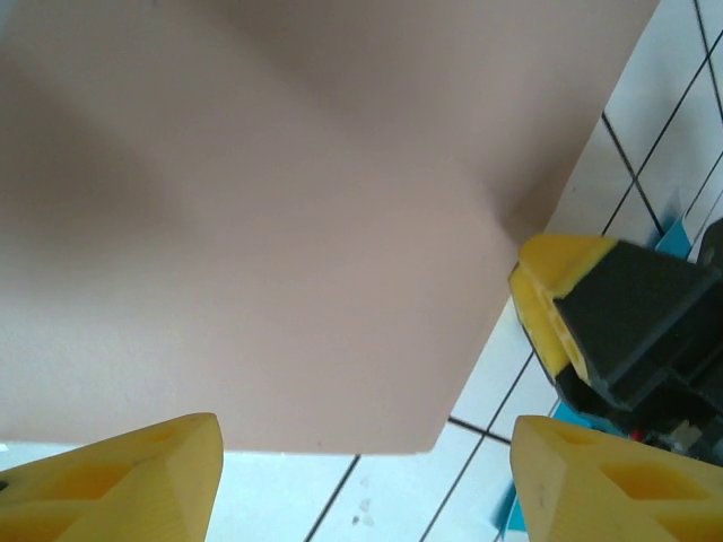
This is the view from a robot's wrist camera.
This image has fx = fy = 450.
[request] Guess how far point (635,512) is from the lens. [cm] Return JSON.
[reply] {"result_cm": 5.7}
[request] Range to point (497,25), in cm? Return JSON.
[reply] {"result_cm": 19.3}
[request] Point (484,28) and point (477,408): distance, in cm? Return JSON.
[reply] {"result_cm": 21.1}
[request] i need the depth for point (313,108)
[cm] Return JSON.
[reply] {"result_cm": 16.0}
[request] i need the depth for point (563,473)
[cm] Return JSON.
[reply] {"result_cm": 7.2}
